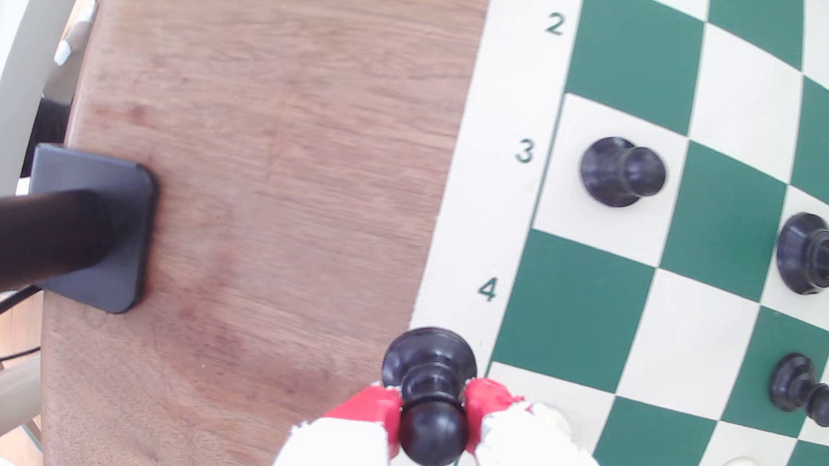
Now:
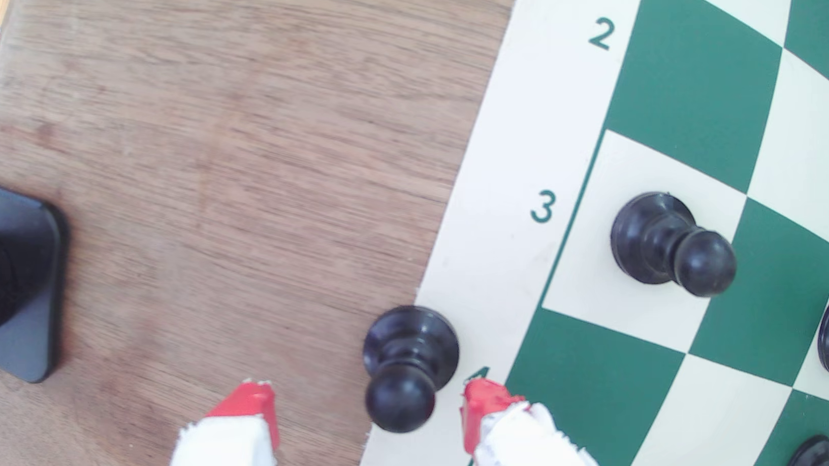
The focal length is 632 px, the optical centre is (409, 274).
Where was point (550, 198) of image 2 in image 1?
[529, 144]
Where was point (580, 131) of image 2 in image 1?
[546, 94]
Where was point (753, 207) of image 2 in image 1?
[695, 147]
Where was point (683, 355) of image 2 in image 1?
[654, 269]
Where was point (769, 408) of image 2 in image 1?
[741, 322]
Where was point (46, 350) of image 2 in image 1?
[135, 285]
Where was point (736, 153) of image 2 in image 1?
[674, 105]
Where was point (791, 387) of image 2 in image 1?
[759, 303]
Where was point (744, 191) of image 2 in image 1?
[685, 135]
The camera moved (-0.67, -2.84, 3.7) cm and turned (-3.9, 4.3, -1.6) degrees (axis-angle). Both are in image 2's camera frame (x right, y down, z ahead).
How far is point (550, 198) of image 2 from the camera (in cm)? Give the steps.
Same point in image 1: (529, 144)
Lens distortion: small
With the camera's turn undone = (529, 144) rotated by (3.9, -4.3, 1.6) degrees = (486, 103)
Disparity in y = 103 - 198 = -95 px
Pixels from centre = 103 - 274 = -171 px
Depth = (focal length · move down - pixels from centre · move ahead) / disparity = (632 · (-2.84) - (-171) · 3.7) / (-95) = (-1794.88 - (-632.7)) / (-95) = -1162.18 / (-95) = 12.2 cm
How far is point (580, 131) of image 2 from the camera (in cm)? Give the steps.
Same point in image 1: (546, 94)
Lens distortion: too large to triangulate
Depth ≈ 11.4 cm
